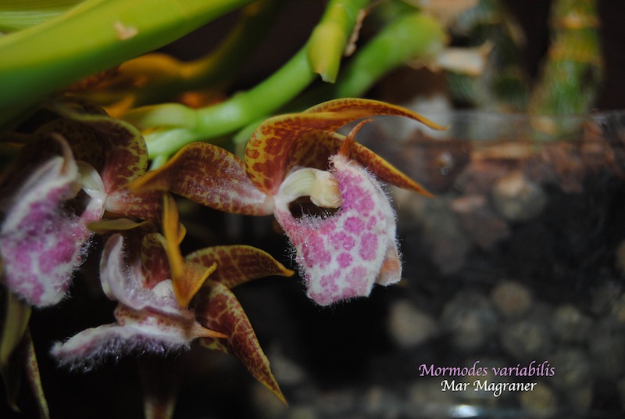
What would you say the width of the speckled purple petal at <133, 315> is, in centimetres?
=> 1.5 cm
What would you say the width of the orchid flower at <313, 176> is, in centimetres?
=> 2.9 cm
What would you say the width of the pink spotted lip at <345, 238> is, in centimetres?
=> 1.5 cm
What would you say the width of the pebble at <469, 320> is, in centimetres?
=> 1.1 cm
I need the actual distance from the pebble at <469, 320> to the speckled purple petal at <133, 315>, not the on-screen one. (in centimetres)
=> 7.8 cm
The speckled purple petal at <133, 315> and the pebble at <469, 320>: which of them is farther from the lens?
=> the pebble
